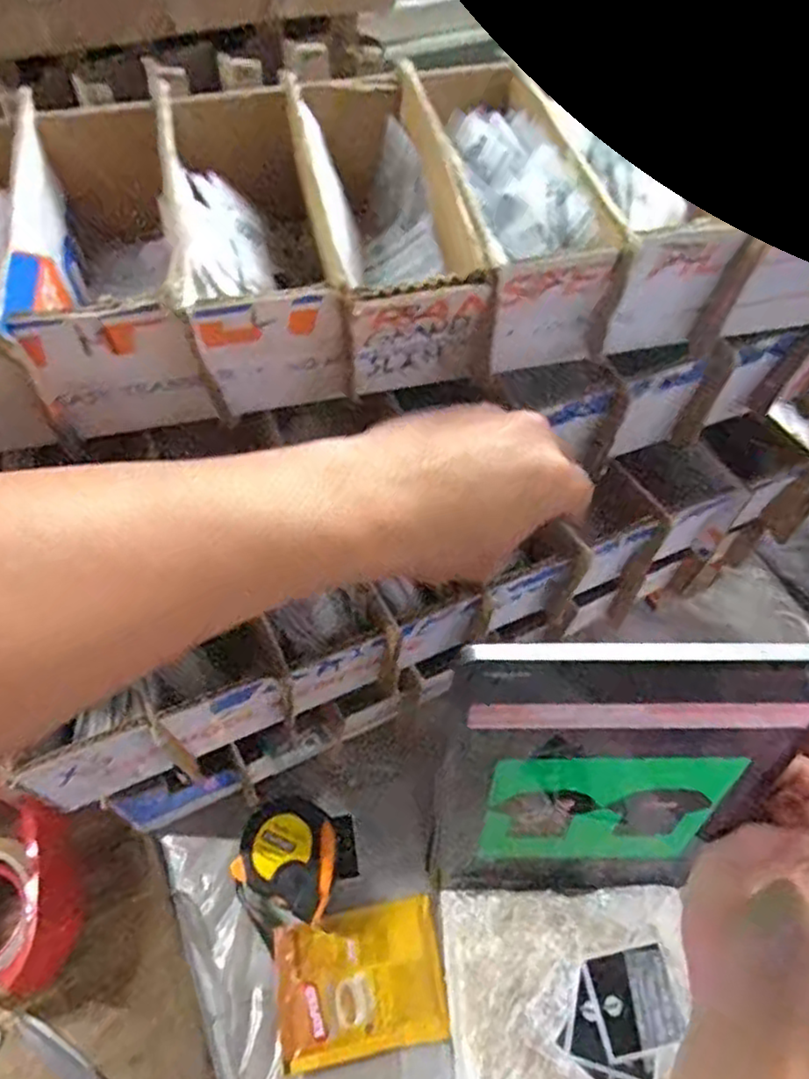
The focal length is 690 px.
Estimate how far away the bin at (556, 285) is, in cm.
35.9
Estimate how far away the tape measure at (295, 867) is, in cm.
50.6
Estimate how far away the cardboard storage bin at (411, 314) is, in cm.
35.1
